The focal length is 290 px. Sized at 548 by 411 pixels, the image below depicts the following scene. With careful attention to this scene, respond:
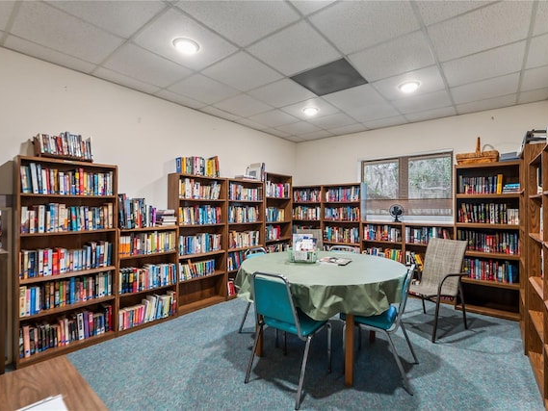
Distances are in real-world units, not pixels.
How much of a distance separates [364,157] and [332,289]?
11.9ft

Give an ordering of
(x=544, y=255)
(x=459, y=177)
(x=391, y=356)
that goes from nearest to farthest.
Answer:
(x=544, y=255) < (x=391, y=356) < (x=459, y=177)

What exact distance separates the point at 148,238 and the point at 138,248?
16 cm

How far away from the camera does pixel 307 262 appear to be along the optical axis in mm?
2765

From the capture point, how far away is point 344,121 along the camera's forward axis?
4.64 meters

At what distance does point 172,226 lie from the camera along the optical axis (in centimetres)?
358

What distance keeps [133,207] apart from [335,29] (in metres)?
2.68

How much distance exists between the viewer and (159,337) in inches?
119

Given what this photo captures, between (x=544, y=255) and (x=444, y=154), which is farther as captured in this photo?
(x=444, y=154)

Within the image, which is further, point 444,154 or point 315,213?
point 315,213

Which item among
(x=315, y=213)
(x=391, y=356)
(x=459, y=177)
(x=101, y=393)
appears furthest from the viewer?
(x=315, y=213)

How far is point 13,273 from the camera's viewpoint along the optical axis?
8.33ft

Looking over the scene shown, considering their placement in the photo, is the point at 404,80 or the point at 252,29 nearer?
the point at 252,29

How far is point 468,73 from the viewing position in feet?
9.68

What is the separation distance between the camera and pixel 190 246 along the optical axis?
12.7 feet

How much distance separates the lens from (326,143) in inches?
222

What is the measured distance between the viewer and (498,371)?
2312mm

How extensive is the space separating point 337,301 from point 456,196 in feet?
9.32

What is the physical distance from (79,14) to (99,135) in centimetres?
132

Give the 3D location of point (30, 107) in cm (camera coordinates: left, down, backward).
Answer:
(229, -93, -278)

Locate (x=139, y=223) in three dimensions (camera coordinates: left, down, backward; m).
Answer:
(1.52, 0.21, -3.30)

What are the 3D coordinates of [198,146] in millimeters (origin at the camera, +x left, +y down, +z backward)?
(1094, -860, -4250)

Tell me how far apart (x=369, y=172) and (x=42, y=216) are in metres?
4.56
